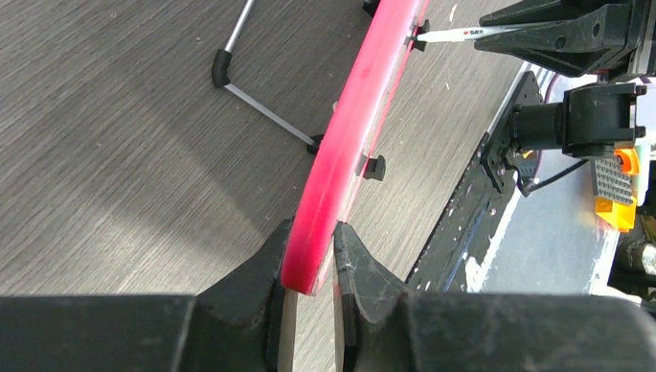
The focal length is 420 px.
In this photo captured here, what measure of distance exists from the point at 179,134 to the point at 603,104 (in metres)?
0.463

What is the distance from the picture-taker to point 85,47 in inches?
9.05

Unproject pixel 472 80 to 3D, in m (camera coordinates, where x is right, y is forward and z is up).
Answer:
(0.181, 0.520, 0.133)

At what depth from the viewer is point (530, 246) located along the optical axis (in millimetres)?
639

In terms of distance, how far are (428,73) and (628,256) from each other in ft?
10.604

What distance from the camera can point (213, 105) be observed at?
0.931ft

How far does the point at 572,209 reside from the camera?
759mm

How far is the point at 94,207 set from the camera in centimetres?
23.5

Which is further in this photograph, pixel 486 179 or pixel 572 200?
pixel 572 200

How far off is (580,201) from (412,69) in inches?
21.60

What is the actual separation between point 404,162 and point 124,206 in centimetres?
27.6

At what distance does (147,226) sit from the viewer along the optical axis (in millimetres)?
256

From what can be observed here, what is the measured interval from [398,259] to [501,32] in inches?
9.11

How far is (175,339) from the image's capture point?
0.112 ft

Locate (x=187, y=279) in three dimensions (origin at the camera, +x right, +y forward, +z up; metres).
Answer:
(-0.094, 0.275, -0.062)

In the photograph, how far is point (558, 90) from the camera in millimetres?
709

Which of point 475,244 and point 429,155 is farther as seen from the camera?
point 475,244

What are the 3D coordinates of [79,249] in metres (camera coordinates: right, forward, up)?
(-0.141, 0.231, -0.036)

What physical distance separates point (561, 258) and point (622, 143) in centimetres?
32.6

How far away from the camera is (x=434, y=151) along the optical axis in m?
0.467

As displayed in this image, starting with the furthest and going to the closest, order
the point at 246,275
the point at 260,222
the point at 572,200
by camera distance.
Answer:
1. the point at 572,200
2. the point at 260,222
3. the point at 246,275

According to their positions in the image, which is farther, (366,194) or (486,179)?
(486,179)

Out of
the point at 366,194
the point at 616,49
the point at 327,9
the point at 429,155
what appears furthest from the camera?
the point at 429,155
